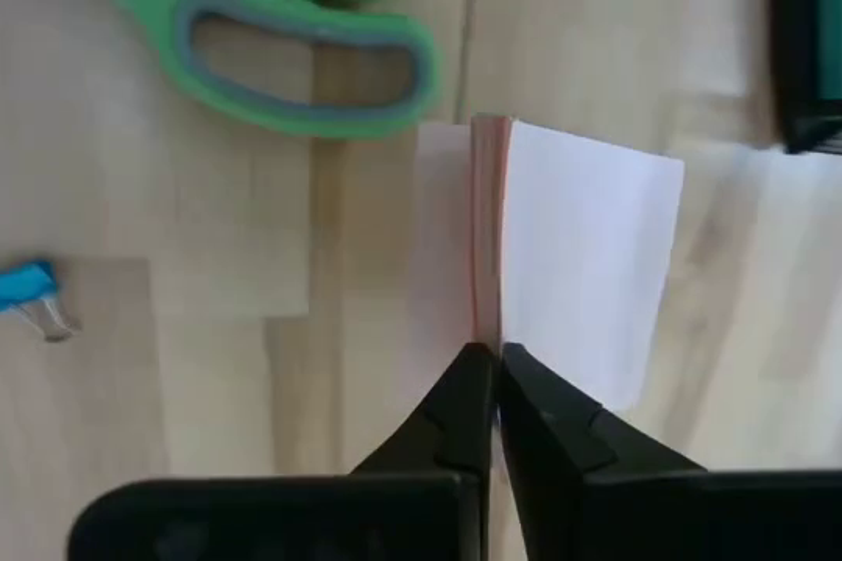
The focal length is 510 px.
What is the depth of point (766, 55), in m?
0.193
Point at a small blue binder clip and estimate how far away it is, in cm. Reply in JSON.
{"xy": [16, 289], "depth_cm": 13.2}
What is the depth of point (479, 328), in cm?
11.3
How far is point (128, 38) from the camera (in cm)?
12.5
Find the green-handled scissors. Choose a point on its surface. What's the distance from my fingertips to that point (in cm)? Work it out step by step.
Where the fingertips would meet: at (506, 364), depth ≈ 10.9 cm
Green-handled scissors: at (273, 109), depth ≈ 13.8 cm
Ahead = object depth - fingertip depth = 13.8 - 10.9 = 2.9 cm
Right of the fingertips ≈ -6.0 cm
Down from the fingertips ≈ -6.4 cm
Straight-line distance = √(ahead² + right² + down²) = √(2.9² + (-6.0)² + (-6.4)²) = 9.2 cm
